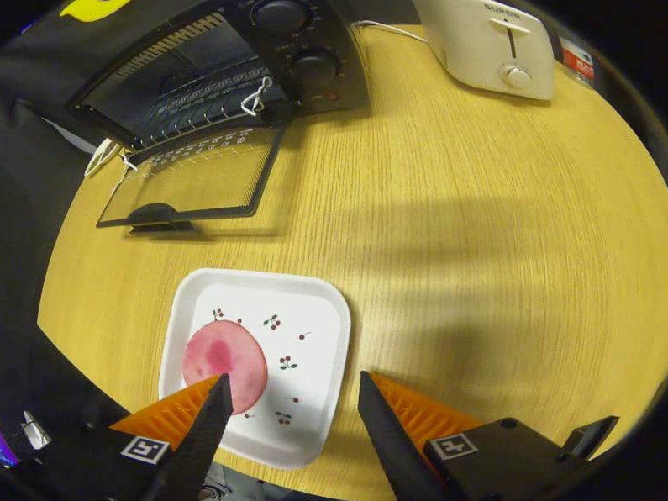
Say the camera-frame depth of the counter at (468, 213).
17.9 centimeters.

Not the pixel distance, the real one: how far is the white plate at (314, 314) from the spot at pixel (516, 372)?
14.9 centimeters.

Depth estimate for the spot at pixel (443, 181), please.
19.2 centimeters.

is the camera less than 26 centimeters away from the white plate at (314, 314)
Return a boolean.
True

